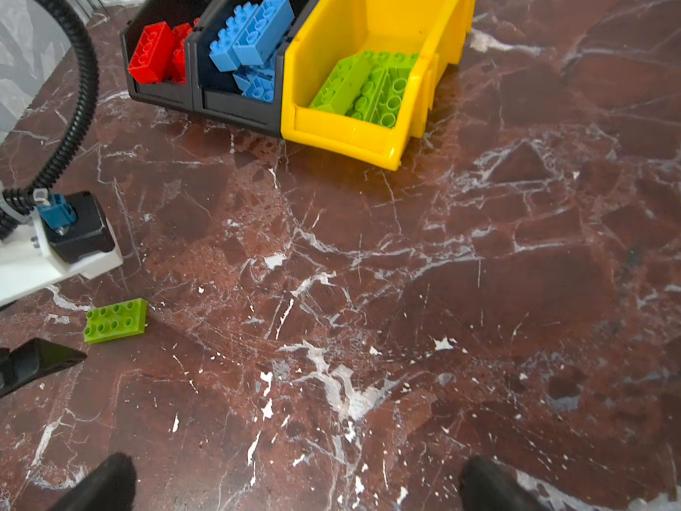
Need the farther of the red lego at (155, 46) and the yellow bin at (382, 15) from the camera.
the red lego
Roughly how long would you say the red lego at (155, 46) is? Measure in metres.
0.074 m
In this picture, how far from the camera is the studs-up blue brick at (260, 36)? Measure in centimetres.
32.1 cm
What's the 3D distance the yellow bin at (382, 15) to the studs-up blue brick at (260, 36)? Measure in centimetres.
12.4 cm
